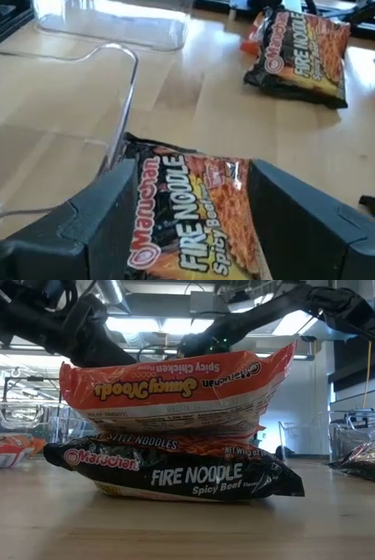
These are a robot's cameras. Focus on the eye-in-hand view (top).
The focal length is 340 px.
(1) how much distance between gripper fingers and the dark Fire Noodle packet at column 189, row 224
(Unit: centimeters) Answer in JSON.
Solution: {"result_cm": 14}
